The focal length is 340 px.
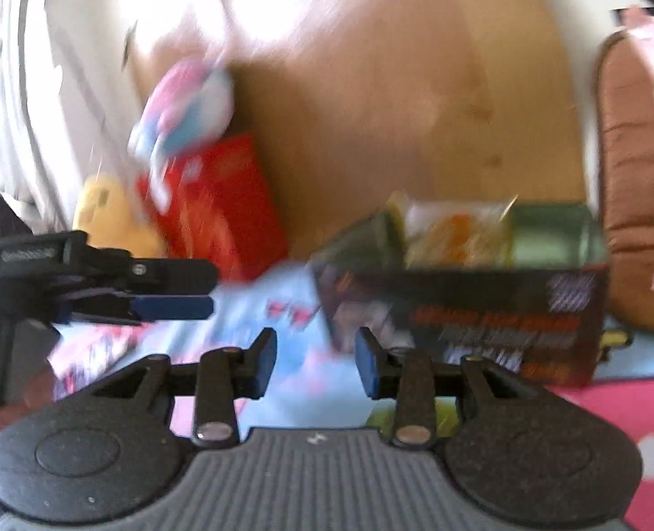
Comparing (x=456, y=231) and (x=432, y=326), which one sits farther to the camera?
(x=456, y=231)

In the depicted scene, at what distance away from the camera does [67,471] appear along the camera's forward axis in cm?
3.6

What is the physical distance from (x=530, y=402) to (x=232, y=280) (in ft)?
1.42

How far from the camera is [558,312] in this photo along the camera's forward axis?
13.9 cm

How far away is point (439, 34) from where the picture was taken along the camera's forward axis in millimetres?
249

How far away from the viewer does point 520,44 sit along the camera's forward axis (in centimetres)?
21.2

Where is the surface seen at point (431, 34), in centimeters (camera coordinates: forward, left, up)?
(25.3, -10.2, 22.0)

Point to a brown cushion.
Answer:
(628, 191)

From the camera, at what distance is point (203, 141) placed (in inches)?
15.43

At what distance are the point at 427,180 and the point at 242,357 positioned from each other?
1.026 ft

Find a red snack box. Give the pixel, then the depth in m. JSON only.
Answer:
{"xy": [218, 210], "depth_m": 0.406}

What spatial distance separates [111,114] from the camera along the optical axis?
64.0 centimetres

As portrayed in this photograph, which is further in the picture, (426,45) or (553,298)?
(426,45)

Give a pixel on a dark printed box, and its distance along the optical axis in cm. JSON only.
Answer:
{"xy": [471, 322], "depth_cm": 17.2}

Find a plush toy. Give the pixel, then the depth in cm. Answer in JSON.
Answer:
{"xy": [187, 106], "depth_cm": 35.5}

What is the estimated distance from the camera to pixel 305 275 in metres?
0.42

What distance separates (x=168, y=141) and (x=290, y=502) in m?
0.42

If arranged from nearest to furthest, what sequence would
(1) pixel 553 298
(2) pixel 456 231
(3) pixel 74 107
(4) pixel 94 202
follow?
(1) pixel 553 298
(2) pixel 456 231
(4) pixel 94 202
(3) pixel 74 107

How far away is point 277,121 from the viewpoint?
420 mm

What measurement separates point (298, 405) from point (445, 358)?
105 millimetres

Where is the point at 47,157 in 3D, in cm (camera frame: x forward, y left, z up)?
(69.4, 82.9, 31.5)
